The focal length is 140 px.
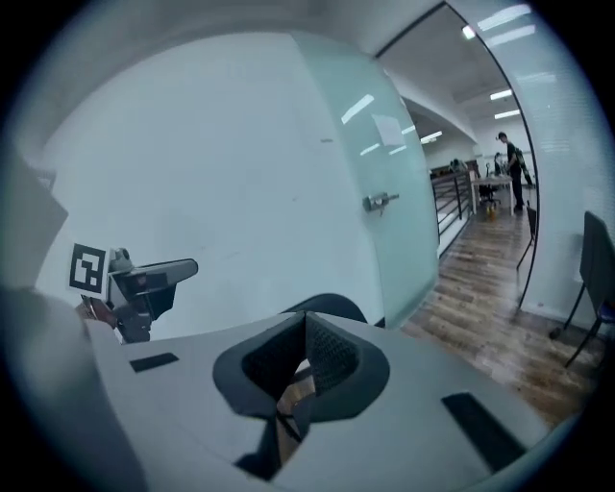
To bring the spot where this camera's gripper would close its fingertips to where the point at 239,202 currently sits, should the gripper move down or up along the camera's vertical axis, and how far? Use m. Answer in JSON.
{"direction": "up", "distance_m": 0.244}

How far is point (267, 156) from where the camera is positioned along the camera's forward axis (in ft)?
2.06

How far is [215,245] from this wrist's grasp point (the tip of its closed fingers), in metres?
0.64

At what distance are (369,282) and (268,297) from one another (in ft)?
2.23

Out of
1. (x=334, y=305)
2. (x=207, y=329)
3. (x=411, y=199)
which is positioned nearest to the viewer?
(x=334, y=305)

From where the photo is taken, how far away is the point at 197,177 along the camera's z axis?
1.726 ft

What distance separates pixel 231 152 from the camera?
0.56m

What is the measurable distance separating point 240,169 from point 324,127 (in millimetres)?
537

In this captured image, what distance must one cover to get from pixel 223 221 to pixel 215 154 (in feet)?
1.05

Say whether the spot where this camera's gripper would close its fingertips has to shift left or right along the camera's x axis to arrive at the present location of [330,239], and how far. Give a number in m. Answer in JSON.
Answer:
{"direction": "right", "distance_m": 0.130}

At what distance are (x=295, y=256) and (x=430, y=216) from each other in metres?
1.19

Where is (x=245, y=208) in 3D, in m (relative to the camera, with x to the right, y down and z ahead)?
(-0.288, -0.166, 0.627)

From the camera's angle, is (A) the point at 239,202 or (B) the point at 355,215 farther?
(B) the point at 355,215

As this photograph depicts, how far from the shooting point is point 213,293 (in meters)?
0.61

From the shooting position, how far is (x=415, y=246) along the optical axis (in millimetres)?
993

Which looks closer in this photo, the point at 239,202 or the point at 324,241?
the point at 239,202

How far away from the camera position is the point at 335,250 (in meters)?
0.82

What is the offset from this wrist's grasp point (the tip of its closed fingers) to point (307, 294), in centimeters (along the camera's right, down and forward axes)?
(0.1, 23.0, 67.9)

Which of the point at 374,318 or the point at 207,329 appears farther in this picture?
the point at 374,318

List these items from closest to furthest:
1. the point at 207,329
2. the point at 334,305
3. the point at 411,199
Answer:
the point at 334,305
the point at 207,329
the point at 411,199

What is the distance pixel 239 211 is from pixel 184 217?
261 millimetres

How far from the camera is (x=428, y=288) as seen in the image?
1.15 m

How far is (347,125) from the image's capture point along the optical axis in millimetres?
736

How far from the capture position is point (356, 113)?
2.314 ft

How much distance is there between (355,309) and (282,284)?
0.38 metres

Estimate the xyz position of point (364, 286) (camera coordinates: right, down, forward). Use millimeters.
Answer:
(390, 296, 939)

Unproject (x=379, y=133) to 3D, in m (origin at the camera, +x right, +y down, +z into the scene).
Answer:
(0.457, -0.715, 0.744)
